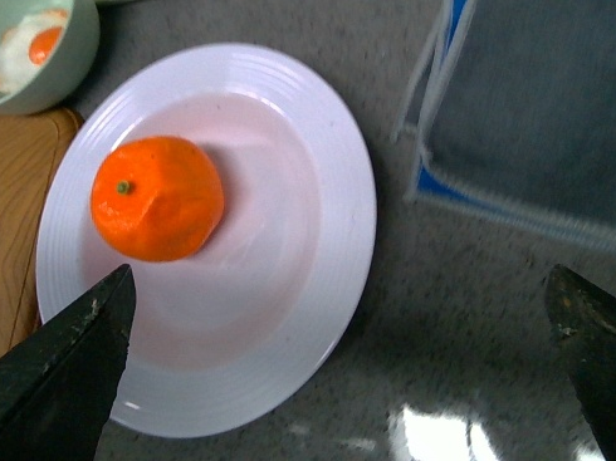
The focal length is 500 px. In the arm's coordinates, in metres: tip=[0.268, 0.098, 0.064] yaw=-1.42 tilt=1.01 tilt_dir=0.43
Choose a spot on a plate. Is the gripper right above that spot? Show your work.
Plate: pixel (239, 322)
Where the gripper would land: (438, 345)
Gap right in the picture ≈ -0.101 m
Gap up in the picture ≈ 0.012 m
Picture right, in the arm's axes = (cos(yaw), sin(yaw)) = (cos(-1.42), sin(-1.42)) = (0.150, -0.989)
Picture up, in the arm's axes = (-sin(yaw), cos(yaw)) = (0.989, 0.150)
Move = gap right * picture right + gap up * picture up = -0.101 * (0.150, -0.989) + 0.012 * (0.989, 0.150) = (-0.003, 0.102) m
Goal = tip + move = (0.268, 0.098) + (-0.003, 0.102) = (0.265, 0.200) m
Length of the move = sqrt((-0.003)^2 + 0.102^2) = 0.102 m
Lined up (within 0.02 m)? 0.102 >= 0.02, so no
